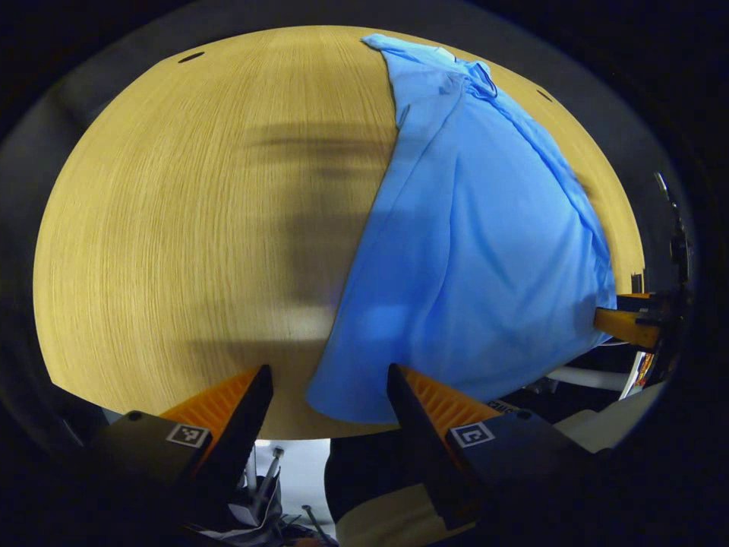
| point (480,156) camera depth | 18.0 cm |
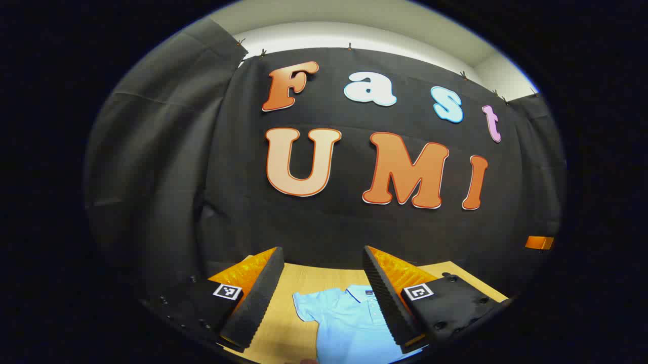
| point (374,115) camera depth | 57.0 cm |
